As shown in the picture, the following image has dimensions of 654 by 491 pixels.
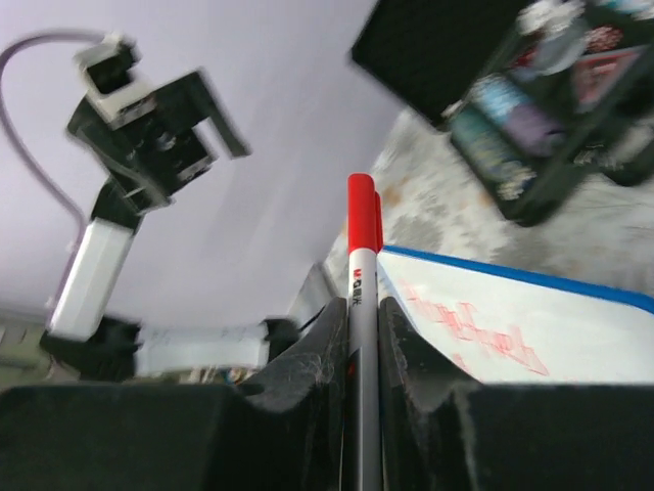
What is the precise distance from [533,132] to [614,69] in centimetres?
9.0

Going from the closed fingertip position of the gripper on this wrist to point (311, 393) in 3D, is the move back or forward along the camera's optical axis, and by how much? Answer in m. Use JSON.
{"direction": "back", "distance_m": 0.079}

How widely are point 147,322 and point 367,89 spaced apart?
2.340ft

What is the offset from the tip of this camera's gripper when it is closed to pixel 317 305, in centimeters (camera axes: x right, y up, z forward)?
(-3.2, -11.1, 82.4)

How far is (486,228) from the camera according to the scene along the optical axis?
0.56 metres

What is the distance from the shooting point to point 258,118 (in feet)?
2.92

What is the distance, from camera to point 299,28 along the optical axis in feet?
2.73

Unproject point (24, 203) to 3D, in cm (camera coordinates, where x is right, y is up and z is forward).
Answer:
(-55.6, 7.8, 86.0)

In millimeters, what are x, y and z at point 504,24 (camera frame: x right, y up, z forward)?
(234, 292, 564)

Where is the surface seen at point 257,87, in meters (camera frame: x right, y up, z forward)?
(-0.132, 0.302, 0.863)

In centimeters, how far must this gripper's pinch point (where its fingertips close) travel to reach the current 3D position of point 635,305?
13.6

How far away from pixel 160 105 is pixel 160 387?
51.1 cm

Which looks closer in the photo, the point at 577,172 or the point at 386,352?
the point at 386,352

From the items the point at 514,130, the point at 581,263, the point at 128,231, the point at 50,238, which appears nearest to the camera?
the point at 581,263

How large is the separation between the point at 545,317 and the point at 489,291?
4.3 centimetres

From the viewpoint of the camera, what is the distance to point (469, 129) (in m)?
0.55

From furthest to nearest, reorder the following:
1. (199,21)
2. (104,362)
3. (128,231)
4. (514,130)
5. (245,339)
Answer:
1. (199,21)
2. (245,339)
3. (104,362)
4. (128,231)
5. (514,130)

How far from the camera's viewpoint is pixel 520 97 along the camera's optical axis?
49.1cm

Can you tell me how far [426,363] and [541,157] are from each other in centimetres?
42.8

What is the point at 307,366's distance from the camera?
3.40 inches

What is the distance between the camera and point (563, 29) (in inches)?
18.38

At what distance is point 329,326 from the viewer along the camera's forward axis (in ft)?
0.36

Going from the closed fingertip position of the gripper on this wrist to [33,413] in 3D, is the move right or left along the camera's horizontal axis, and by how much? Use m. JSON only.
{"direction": "left", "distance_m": 0.035}

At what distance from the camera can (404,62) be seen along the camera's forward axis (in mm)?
657

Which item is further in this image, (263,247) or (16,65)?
(263,247)

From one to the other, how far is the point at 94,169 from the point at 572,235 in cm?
81.3

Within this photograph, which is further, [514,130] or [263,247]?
[263,247]
